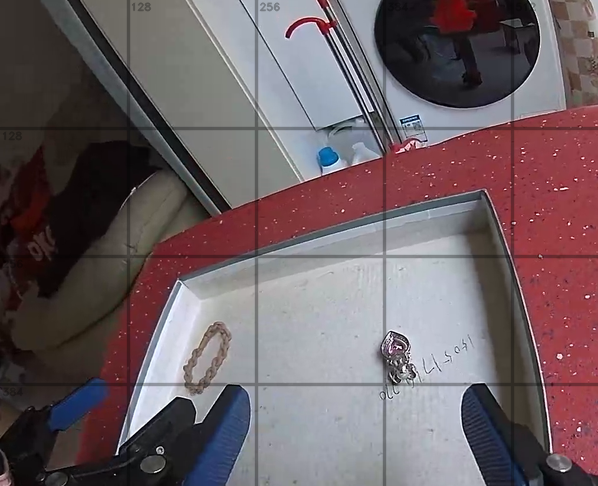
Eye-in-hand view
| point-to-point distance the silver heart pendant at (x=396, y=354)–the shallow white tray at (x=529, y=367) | 8 centimetres |
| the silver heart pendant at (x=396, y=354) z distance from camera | 20 centimetres |
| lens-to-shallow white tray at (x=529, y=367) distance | 14 centimetres |
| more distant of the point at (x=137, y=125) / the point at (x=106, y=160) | The point at (x=106, y=160) |
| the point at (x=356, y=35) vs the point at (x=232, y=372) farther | The point at (x=356, y=35) |
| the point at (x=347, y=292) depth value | 27 centimetres |
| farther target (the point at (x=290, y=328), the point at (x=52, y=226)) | The point at (x=52, y=226) |
